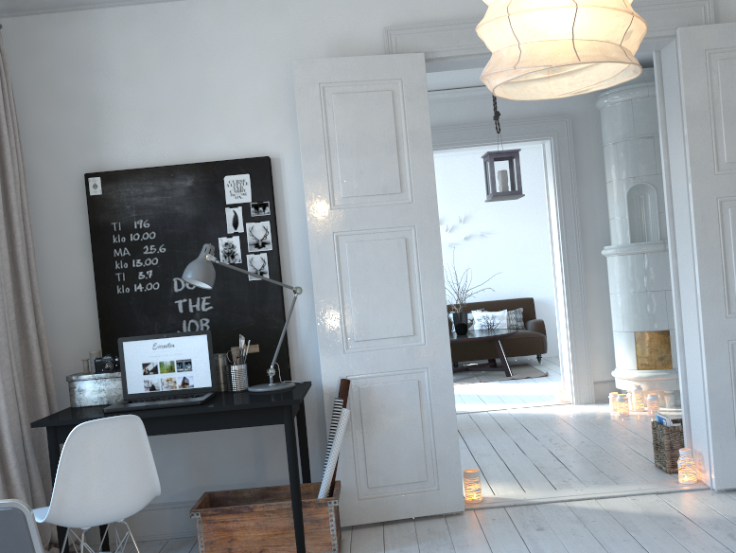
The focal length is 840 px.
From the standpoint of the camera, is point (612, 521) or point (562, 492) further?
point (562, 492)

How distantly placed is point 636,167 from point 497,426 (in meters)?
2.37

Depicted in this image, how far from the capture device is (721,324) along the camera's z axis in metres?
4.23

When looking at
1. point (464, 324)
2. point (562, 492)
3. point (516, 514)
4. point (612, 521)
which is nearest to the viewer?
point (612, 521)

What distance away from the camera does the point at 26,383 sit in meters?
4.02

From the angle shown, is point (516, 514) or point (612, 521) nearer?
point (612, 521)

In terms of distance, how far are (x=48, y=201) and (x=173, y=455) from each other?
147cm

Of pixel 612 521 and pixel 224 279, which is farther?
pixel 224 279

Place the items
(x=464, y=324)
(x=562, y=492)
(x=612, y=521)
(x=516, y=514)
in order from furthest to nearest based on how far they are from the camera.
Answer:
1. (x=464, y=324)
2. (x=562, y=492)
3. (x=516, y=514)
4. (x=612, y=521)

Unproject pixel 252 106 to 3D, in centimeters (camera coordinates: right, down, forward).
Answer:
(-60, -87, 433)

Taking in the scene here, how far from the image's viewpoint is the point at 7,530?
1.93 meters

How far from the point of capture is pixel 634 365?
6.84m

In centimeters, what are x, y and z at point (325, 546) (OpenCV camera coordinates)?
(-19, 121, 372)

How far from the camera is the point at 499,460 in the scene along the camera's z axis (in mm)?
5409

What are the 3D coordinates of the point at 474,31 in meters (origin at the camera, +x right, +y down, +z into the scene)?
(0.54, -1.23, 4.29)

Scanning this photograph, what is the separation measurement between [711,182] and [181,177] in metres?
2.67

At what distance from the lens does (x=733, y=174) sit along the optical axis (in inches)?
167

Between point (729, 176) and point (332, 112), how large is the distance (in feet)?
6.60

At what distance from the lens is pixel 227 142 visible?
14.2 ft

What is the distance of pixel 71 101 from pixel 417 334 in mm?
2143

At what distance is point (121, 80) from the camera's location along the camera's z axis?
14.2 ft

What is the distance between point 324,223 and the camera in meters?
4.17

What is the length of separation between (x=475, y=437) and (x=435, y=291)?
7.61 feet
